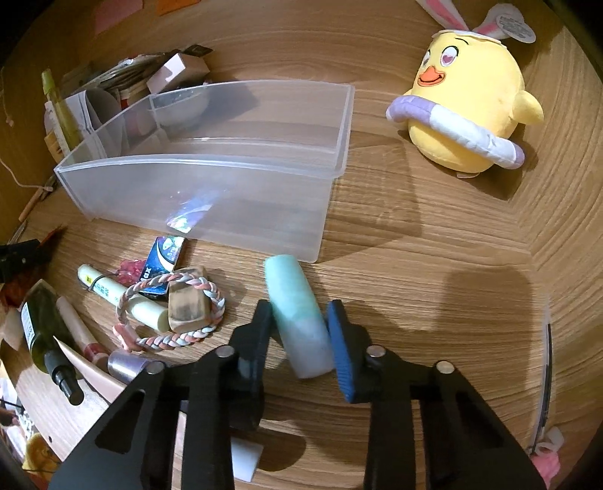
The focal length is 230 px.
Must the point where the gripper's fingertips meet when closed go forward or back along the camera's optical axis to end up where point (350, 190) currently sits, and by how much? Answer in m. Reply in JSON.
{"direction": "forward", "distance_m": 0.063}

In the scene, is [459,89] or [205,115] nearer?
[459,89]

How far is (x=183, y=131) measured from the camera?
0.25 metres

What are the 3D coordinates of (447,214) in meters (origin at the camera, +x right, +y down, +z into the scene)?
(0.136, -0.032, 0.176)

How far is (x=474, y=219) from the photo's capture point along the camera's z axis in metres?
0.17

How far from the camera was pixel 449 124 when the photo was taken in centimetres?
14.0

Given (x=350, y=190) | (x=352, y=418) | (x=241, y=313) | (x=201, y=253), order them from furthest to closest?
1. (x=350, y=190)
2. (x=201, y=253)
3. (x=241, y=313)
4. (x=352, y=418)

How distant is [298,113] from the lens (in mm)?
211

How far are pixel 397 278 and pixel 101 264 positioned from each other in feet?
0.77

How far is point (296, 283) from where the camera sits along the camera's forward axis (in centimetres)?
12.2

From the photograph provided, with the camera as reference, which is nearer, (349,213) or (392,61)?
(349,213)

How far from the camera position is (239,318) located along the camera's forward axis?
127mm

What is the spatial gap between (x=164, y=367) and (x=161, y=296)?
7.6 centimetres

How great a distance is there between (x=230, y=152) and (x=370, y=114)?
0.728ft

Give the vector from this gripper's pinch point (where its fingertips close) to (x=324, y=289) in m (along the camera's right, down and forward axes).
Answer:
(0.016, -0.013, 0.009)

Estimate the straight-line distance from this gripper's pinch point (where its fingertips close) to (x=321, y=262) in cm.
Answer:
3.8

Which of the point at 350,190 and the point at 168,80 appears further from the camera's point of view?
the point at 168,80

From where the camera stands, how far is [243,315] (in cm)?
12.9

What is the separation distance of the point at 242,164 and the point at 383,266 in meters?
0.11

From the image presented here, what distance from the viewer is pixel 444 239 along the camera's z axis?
16.0 cm

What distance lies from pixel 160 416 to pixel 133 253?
15.3 centimetres

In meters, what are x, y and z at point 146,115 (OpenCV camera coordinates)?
(-0.193, -0.173, 0.215)

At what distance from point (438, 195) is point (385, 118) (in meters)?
0.18

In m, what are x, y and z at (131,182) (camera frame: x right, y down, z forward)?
(-0.108, -0.044, 0.119)

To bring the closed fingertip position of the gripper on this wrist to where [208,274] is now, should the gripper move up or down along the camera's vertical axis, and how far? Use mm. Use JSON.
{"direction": "up", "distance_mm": 21}

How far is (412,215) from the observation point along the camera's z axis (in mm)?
175

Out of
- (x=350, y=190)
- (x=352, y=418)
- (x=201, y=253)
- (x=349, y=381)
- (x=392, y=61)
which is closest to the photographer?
(x=349, y=381)
